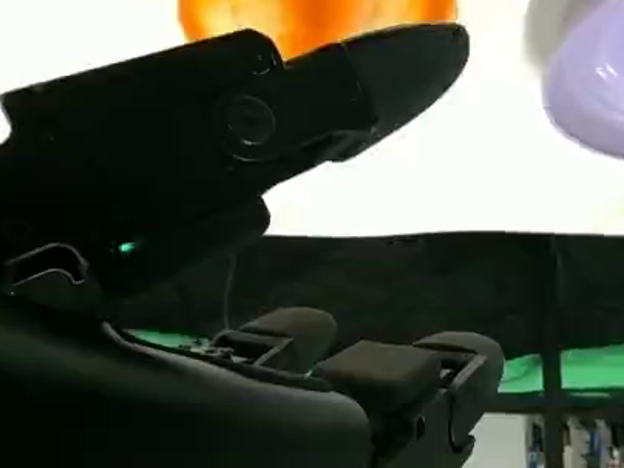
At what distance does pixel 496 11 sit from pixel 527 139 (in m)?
0.125

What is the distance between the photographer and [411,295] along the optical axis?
2.719 ft

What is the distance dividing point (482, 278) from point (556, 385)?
17.3 centimetres

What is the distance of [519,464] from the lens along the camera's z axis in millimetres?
2310

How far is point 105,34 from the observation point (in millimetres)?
279

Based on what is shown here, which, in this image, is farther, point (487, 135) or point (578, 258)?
point (578, 258)

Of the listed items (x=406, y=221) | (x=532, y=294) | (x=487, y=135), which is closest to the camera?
(x=487, y=135)

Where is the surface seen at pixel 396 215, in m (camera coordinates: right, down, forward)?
(0.070, -0.015, 0.500)

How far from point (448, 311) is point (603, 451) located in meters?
4.454

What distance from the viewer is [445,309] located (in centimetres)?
81.5

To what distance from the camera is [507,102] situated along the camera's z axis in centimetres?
32.1

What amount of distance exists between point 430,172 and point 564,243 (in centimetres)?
47.8

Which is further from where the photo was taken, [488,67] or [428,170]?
[428,170]

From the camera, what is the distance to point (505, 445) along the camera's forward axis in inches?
91.59

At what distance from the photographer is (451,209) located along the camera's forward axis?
1.564 feet

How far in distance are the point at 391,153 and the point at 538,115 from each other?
0.096 m

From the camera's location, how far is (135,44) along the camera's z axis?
284mm

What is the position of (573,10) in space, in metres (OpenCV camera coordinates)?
(0.110, -0.095, 0.247)

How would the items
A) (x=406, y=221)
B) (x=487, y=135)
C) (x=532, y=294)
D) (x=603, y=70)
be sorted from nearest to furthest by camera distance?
(x=603, y=70)
(x=487, y=135)
(x=406, y=221)
(x=532, y=294)

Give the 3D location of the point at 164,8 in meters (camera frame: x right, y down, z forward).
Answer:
(-0.060, -0.093, 0.260)

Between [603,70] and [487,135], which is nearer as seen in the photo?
[603,70]

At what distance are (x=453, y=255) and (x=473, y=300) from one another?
0.068m

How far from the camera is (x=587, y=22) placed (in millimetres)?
210
